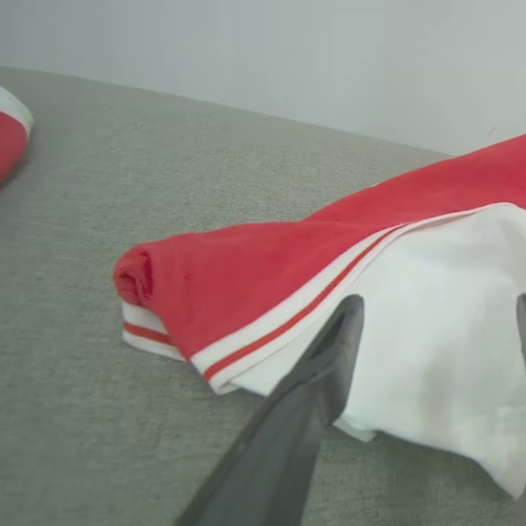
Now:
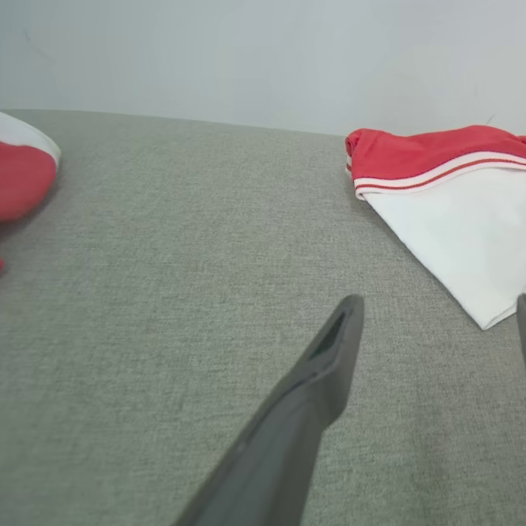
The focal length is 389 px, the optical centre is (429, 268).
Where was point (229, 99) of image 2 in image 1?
[223, 78]
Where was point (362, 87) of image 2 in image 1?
[366, 81]
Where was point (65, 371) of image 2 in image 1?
[20, 389]
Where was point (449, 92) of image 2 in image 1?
[455, 97]
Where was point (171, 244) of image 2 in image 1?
[155, 240]
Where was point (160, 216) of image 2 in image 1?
[144, 206]
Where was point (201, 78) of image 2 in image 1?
[195, 53]
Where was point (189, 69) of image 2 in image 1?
[183, 41]
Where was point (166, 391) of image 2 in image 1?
[140, 421]
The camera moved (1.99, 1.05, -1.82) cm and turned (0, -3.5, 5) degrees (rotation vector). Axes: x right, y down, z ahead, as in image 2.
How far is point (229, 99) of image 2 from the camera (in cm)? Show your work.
In image 1: (223, 78)
Lens distortion: small
With the camera's turn undone = (223, 78) rotated by (0, 3.5, -5) degrees = (237, 101)
Shift in x = 237 - 229 = 8 px, too small to triangulate
Depth ≈ 50.8 cm
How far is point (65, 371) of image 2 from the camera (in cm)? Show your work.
In image 1: (20, 389)
Lens distortion: too large to triangulate
Depth ≈ 14.6 cm
